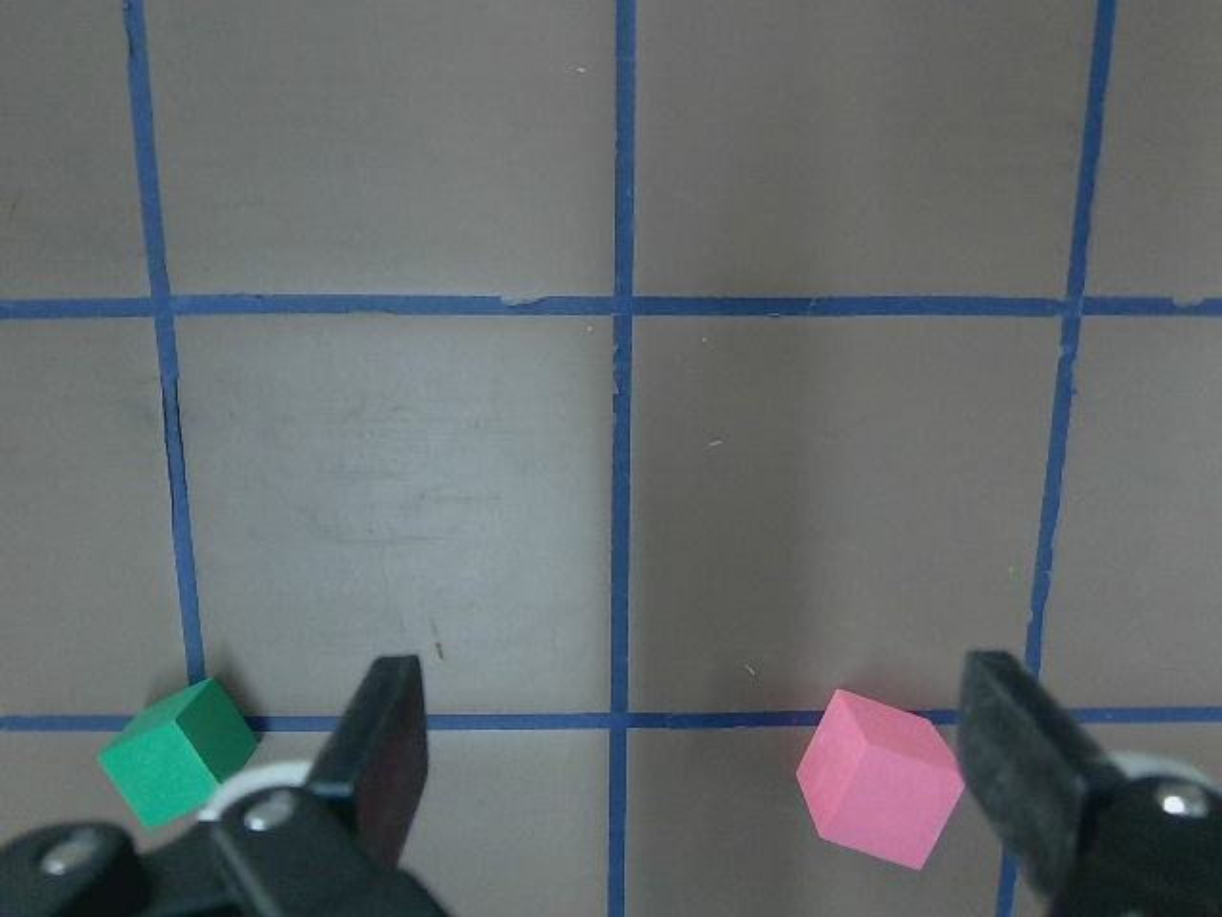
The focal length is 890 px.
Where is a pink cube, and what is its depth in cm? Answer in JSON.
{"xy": [881, 782], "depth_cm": 45.6}
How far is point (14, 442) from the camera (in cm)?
47.6
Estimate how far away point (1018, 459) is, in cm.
49.0
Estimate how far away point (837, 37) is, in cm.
44.4
